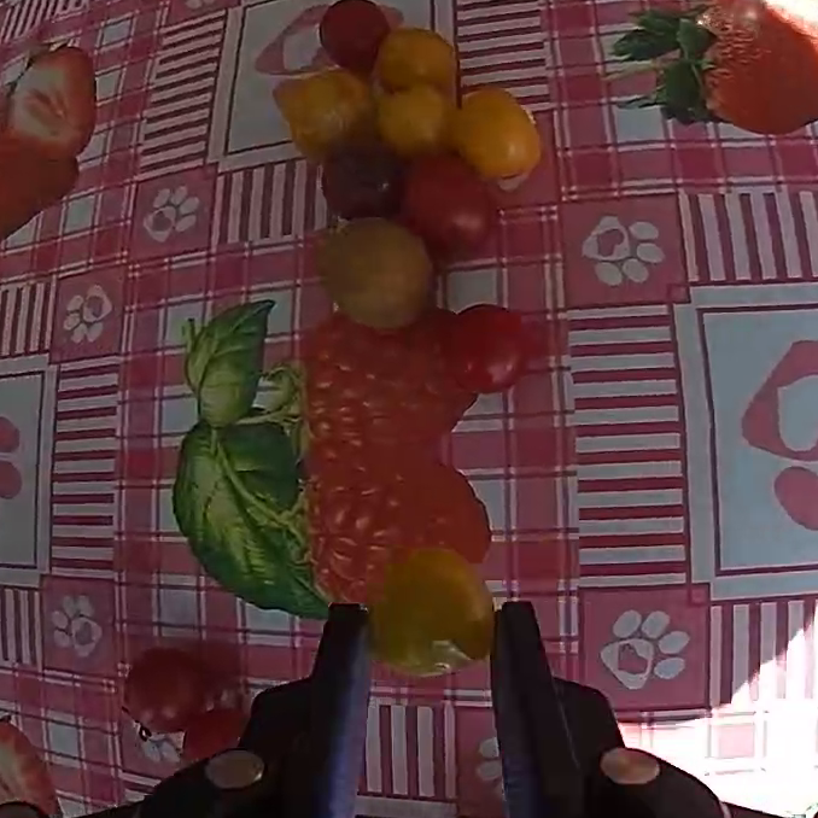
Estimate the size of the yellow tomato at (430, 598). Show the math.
Physical span ≈ 2.0 cm
Opposite edges: (430, 548), (430, 675)
Span in pixels = 675 − 548 = 127 px
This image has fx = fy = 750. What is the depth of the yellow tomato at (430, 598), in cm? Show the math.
Distance from the camera = focal length × physical span / span in pixels = 750 × 2.0 / 127 = 11.8 cm
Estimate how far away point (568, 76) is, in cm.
17.8
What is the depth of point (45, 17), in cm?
23.5
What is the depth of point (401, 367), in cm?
17.9
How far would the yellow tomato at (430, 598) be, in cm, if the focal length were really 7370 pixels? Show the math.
Distance from the camera = focal length × physical span / span in pixels = 7370 × 2.0 / 127 = 116.1 cm
